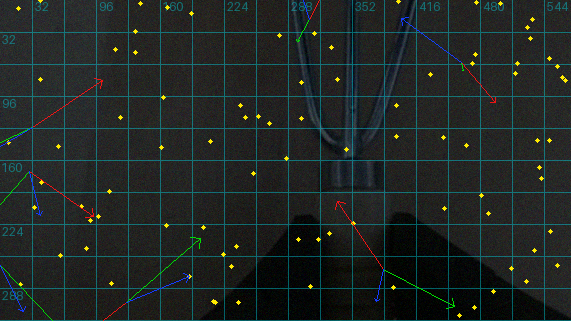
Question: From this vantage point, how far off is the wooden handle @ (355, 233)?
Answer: 96 mm.

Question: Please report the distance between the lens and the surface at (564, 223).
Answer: 128 mm.

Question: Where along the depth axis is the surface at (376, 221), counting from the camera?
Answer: 97 mm.

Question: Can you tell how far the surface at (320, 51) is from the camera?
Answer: 130 mm.

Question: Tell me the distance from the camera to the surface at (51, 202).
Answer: 121 mm.

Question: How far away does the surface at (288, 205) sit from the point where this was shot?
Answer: 124 mm.

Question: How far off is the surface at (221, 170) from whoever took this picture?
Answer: 125 mm.

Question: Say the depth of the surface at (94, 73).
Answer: 126 mm.

